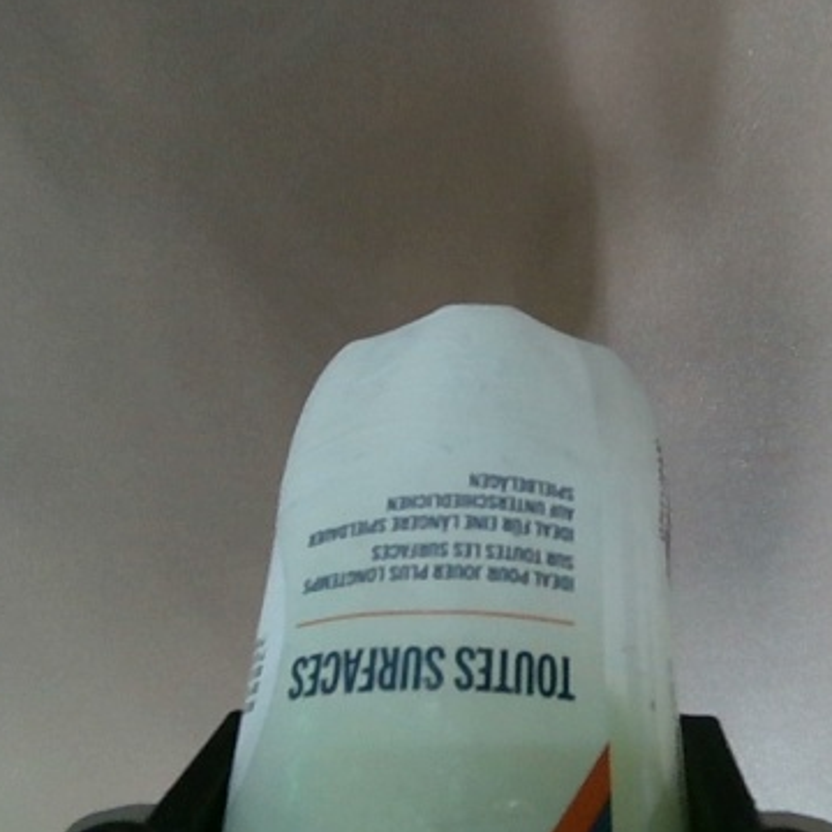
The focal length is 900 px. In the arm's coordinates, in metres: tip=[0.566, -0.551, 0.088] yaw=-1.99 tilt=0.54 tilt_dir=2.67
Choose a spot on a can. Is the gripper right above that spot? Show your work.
Can: pixel (454, 664)
Spot straight below the gripper: (500, 475)
Error right in the image: about 0.003 m
Error up in the image: about 0.060 m, ignoring height (the point only appears below the landing spot because of the viewpoint)
Image right, in the arm's axes = (cos(yaw), sin(yaw)) = (cos(-1.99), sin(-1.99)) = (-0.407, -0.913)
Image up, in the arm's axes = (-sin(yaw), cos(yaw)) = (0.913, -0.407)
Move = error right * image right + error up * image up = 0.003 * (-0.407, -0.913) + 0.060 * (0.913, -0.407) = (0.054, -0.027) m
Target = tip + move = (0.566, -0.551) + (0.054, -0.027) = (0.620, -0.578) m
Length of the move = sqrt(0.054^2 + (-0.027)^2) = 0.060 m
Lined up (within 0.02 m)? 0.060 >= 0.02, so no
